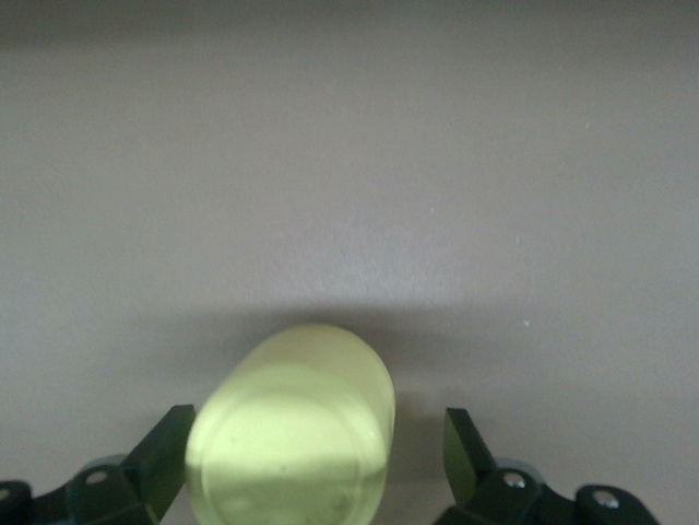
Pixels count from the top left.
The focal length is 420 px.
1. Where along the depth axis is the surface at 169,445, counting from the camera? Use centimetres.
12.9 centimetres
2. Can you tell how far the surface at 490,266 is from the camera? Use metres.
0.205 metres
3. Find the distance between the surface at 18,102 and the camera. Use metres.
0.213 metres
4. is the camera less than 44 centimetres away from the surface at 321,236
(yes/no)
yes
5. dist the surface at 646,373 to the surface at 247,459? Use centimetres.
18.8 centimetres
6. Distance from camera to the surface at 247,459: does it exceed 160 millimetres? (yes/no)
no
